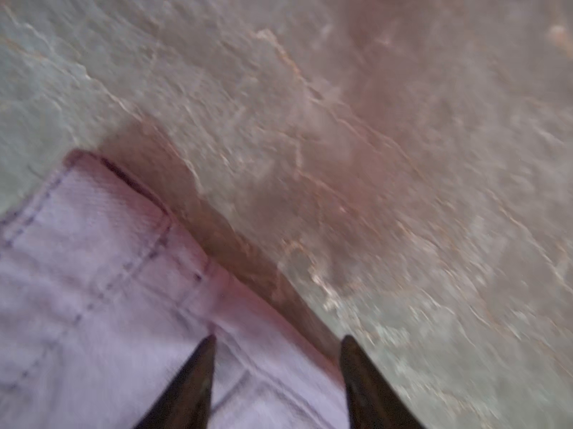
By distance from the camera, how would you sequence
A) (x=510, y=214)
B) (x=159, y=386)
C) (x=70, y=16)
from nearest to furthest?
(x=70, y=16) → (x=159, y=386) → (x=510, y=214)

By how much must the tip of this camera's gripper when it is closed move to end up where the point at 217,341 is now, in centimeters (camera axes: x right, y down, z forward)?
(-2.7, 0.2, 0.8)

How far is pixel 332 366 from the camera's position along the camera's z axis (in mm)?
118

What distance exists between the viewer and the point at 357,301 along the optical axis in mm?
117

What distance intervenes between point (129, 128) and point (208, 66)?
0.04 metres

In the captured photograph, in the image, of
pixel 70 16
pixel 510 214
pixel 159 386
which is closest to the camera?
pixel 70 16

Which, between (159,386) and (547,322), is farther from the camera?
(547,322)

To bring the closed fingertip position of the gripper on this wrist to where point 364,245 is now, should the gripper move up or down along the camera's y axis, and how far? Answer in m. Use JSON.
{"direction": "up", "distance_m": 0.036}

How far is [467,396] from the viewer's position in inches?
5.47

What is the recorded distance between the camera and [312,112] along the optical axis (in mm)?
101

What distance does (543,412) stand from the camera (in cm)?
15.4

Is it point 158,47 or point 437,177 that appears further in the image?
point 437,177

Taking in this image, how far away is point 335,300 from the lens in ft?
0.37

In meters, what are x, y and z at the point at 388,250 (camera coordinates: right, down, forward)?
(0.048, 0.016, 0.117)

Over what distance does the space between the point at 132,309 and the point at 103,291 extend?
0.041 ft

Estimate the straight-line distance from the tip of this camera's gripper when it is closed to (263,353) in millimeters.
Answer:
18

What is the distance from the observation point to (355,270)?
0.12 m

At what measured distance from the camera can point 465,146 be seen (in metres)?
0.12

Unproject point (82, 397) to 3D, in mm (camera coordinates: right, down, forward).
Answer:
(-81, 68, 93)

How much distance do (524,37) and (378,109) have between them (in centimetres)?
8.3

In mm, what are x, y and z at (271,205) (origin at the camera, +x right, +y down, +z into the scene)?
(-6, -4, 102)

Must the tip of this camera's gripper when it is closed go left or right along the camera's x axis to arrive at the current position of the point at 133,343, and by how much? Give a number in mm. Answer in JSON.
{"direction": "left", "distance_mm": 58}

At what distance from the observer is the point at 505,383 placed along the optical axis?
0.473 ft

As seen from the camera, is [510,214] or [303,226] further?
[510,214]

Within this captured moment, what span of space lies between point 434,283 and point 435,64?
9.8 cm

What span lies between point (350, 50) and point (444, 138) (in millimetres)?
59
